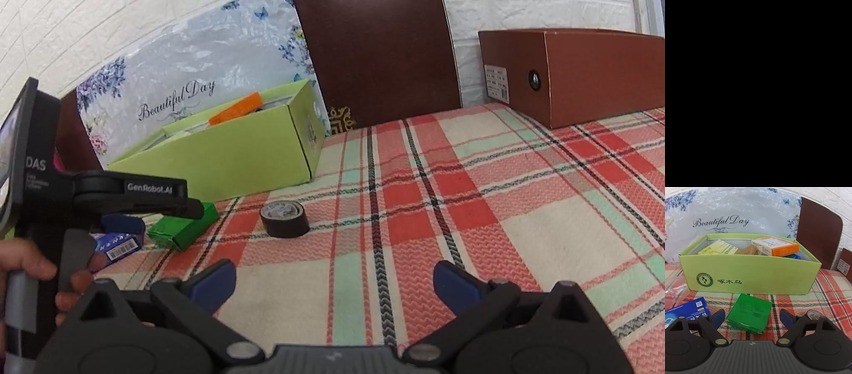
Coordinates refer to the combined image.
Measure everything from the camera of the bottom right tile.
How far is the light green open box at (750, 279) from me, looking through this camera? 0.196m
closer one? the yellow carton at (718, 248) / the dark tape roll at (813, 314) the dark tape roll
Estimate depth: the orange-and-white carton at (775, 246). 0.202m
